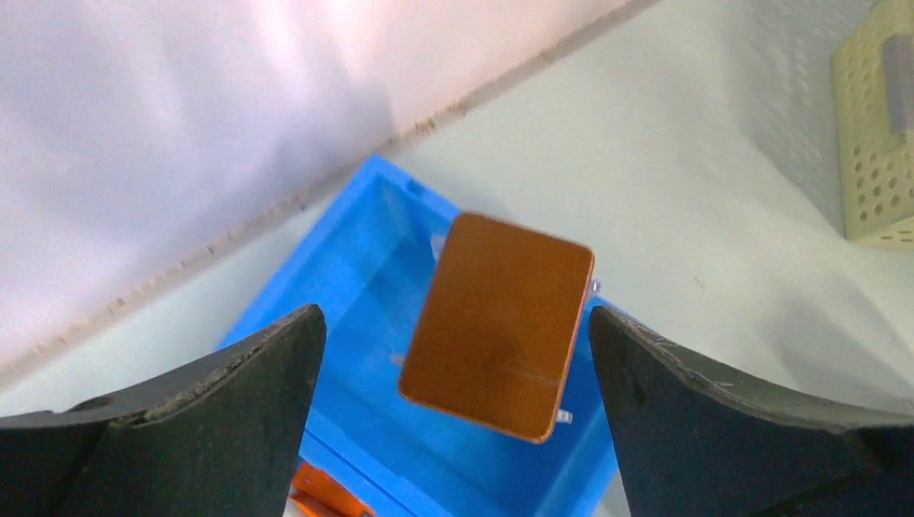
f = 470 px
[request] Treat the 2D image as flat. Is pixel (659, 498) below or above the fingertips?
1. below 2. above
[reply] 1.
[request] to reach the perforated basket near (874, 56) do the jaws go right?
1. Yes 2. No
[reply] 1.
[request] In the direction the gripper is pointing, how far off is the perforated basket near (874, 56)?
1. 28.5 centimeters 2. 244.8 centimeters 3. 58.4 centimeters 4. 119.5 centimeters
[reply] 1.
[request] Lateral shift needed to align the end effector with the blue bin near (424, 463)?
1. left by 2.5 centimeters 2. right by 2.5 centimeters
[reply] 1.
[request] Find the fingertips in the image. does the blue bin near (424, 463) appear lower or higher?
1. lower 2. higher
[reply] 1.
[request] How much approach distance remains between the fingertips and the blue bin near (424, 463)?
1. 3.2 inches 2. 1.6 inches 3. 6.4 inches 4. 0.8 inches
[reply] 4.
